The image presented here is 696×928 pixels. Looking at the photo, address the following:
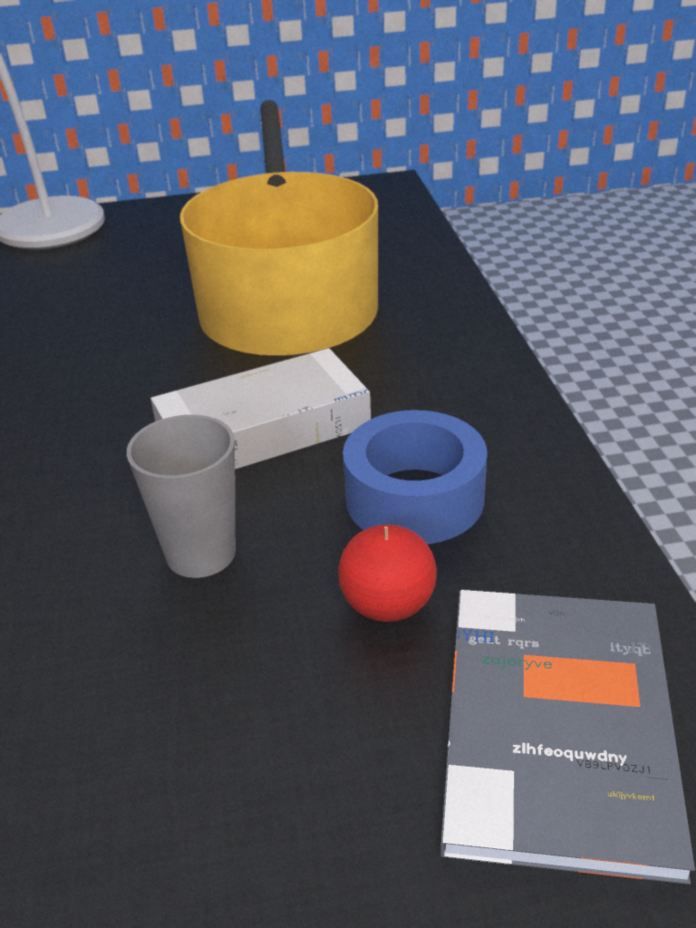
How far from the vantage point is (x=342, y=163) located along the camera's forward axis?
321.1 cm

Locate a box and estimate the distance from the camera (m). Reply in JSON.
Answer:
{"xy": [277, 405], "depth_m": 0.815}

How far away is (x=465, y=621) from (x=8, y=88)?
0.871 m

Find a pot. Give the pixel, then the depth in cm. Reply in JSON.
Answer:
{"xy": [286, 280], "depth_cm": 90.4}

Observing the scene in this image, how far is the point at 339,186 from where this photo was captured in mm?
1028

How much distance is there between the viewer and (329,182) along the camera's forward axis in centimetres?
103.3

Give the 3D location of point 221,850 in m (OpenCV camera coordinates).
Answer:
(-0.071, 0.216, 0.531)

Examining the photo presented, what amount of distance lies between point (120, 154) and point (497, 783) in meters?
2.911

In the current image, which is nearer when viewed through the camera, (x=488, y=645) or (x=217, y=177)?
(x=488, y=645)

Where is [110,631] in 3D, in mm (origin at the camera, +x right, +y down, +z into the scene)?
(-167, 117, 667)

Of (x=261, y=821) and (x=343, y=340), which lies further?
(x=343, y=340)

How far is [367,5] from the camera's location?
293.0 centimetres

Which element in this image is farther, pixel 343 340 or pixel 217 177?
pixel 217 177

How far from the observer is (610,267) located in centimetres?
295.0

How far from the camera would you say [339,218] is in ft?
3.446

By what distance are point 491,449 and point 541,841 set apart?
37.4cm

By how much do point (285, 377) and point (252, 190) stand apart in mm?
300

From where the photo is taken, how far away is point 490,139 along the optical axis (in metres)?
3.246

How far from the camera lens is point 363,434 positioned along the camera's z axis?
2.490ft
